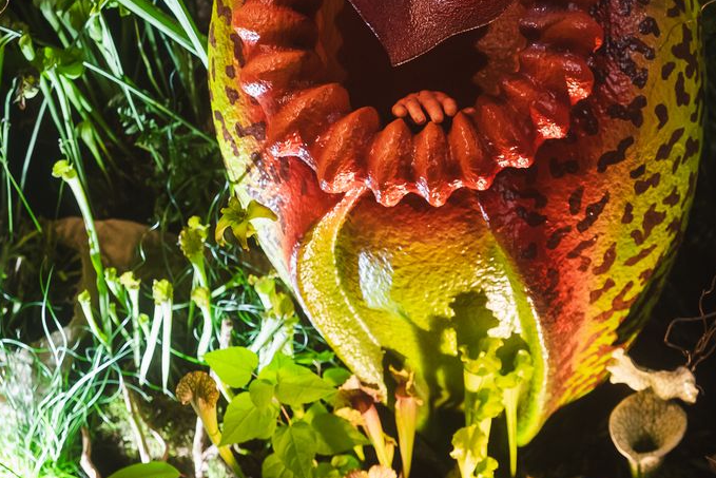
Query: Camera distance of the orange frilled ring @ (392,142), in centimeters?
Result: 171 centimetres or so.
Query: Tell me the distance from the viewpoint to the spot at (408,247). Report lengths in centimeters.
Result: Around 179 centimetres.
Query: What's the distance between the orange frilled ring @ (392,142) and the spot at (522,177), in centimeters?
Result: Looks like 15 centimetres.
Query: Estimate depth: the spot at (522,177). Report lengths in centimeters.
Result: Its depth is about 175 centimetres.
